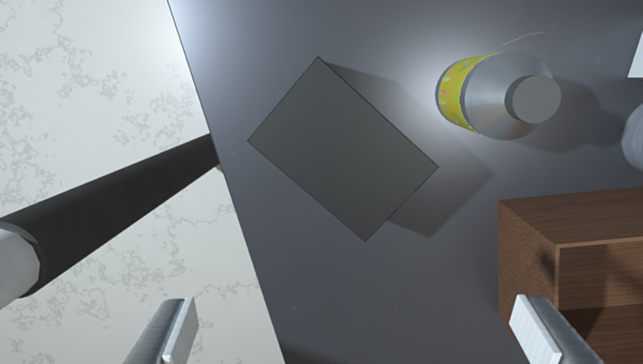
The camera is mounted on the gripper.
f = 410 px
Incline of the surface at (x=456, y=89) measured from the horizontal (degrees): 90
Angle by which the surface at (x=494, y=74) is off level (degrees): 55
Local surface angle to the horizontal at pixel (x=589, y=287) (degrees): 0
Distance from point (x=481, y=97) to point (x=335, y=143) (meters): 0.11
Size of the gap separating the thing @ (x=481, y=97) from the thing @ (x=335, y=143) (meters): 0.04
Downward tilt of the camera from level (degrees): 76
